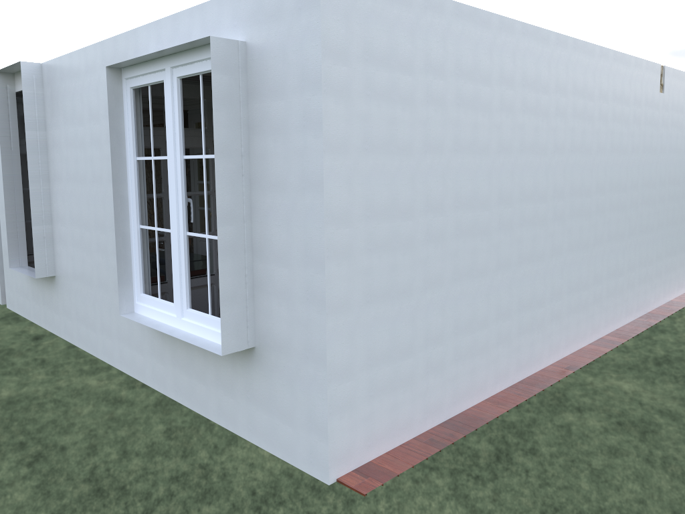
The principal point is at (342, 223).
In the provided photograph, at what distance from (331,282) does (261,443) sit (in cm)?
136

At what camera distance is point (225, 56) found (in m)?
3.65

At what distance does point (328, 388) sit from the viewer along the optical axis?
3476 mm

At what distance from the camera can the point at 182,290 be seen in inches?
171

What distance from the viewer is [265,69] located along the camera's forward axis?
3631 millimetres

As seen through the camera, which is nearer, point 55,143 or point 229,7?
point 229,7

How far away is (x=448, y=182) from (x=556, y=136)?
5.49ft

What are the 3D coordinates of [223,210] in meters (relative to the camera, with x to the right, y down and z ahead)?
(-0.74, -0.08, 3.71)

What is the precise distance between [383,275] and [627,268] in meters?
4.21

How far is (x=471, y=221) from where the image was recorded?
174 inches

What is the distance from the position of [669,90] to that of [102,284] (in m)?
6.94

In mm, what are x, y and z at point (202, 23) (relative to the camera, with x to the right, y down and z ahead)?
(-967, -1381, 4088)

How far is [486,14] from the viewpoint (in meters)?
4.39

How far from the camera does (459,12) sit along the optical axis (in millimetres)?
4151

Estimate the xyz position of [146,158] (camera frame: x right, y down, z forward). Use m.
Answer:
(-1.54, -0.51, 4.63)

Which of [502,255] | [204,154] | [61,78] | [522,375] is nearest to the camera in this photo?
[204,154]

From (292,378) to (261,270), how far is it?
0.71 meters

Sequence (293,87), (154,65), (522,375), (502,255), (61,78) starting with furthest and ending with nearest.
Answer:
(61,78) → (522,375) → (502,255) → (154,65) → (293,87)

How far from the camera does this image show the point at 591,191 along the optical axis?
5897 mm

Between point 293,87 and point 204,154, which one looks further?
point 204,154

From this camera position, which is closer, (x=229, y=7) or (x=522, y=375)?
(x=229, y=7)

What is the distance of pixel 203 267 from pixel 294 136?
10.3 ft

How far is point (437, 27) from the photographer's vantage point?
13.1 feet
